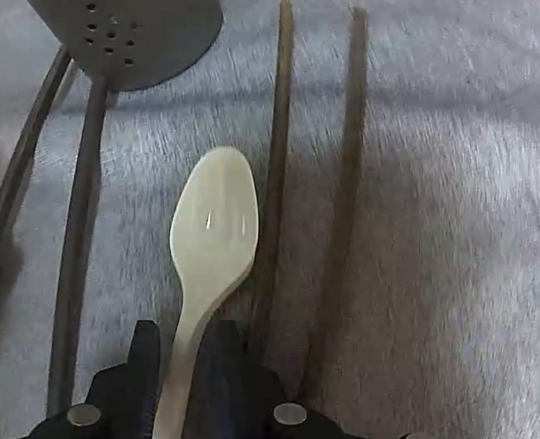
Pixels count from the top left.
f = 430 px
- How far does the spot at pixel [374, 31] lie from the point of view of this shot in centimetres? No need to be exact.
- 17 cm
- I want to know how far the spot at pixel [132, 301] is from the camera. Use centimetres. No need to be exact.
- 14 cm
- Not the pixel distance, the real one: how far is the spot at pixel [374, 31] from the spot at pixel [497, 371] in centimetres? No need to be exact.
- 14 cm
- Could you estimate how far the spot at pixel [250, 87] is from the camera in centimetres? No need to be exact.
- 16 cm
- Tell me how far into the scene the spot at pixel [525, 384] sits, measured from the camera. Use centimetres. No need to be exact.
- 11 cm
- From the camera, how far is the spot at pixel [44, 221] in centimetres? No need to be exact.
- 16 cm
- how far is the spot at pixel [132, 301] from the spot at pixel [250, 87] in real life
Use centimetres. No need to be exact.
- 9 cm
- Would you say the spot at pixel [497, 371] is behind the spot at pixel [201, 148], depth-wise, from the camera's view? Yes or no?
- No
